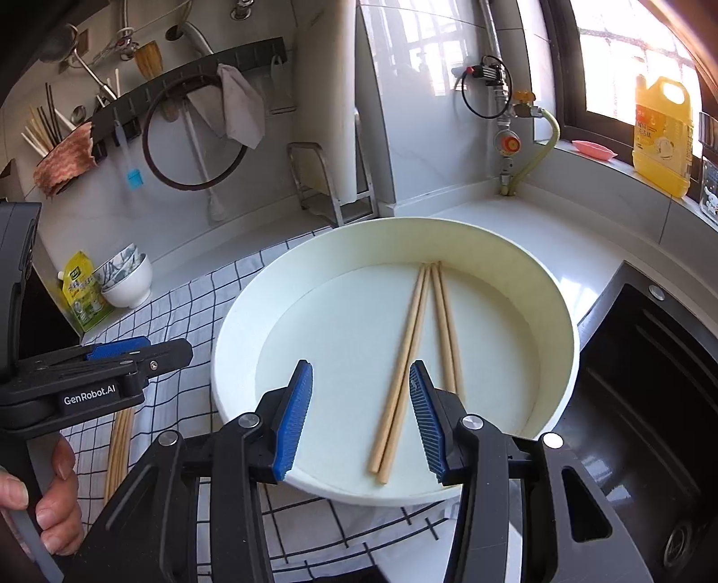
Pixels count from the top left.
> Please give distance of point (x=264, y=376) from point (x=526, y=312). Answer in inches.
10.0 in
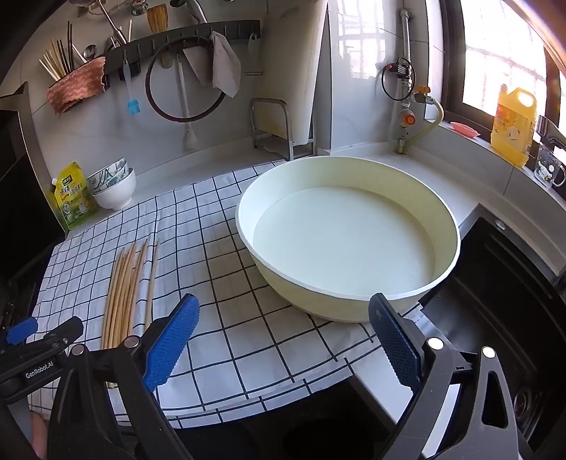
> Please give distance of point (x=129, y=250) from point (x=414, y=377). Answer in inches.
17.0 in
